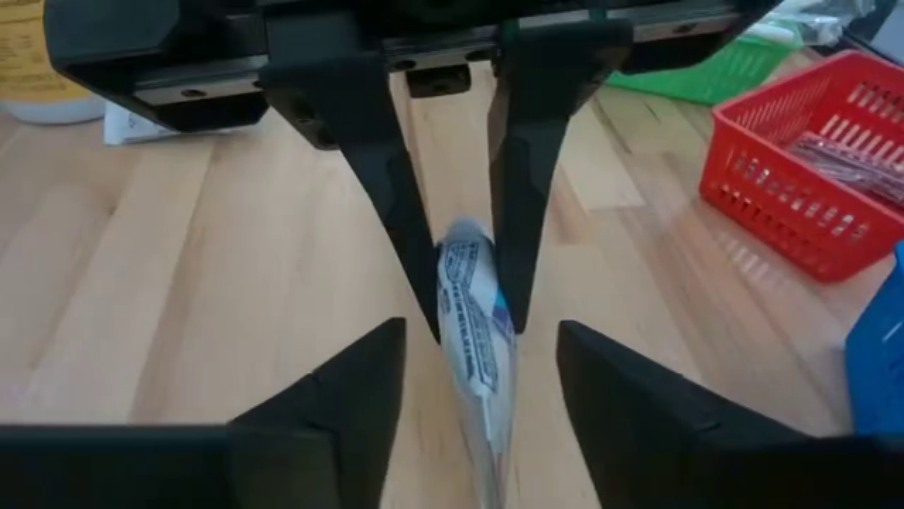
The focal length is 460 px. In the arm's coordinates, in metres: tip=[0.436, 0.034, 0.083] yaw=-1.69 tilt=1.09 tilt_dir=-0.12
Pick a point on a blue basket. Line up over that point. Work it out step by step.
Blue basket: at (873, 352)
Going straight down, the gripper lands at: (492, 333)
Error right in the image ≈ 0.168 m
Error up in the image ≈ 0.038 m, ignoring height (the point only appears below the landing spot because of the viewpoint)
Image right, in the arm's axes = (cos(yaw), sin(yaw)) = (cos(-1.69), sin(-1.69)) = (-0.119, -0.993)
Image up, in the arm's axes = (-sin(yaw), cos(yaw)) = (0.993, -0.119)
Move = error right * image right + error up * image up = 0.168 * (-0.119, -0.993) + 0.038 * (0.993, -0.119) = (0.018, -0.171) m
Target = tip + move = (0.436, 0.034) + (0.018, -0.171) = (0.454, -0.137) m
Distance to move = sqrt(0.018^2 + (-0.171)^2) = 0.172 m
Lined up to begin with (within 0.02 m)? 0.172 >= 0.02, so no
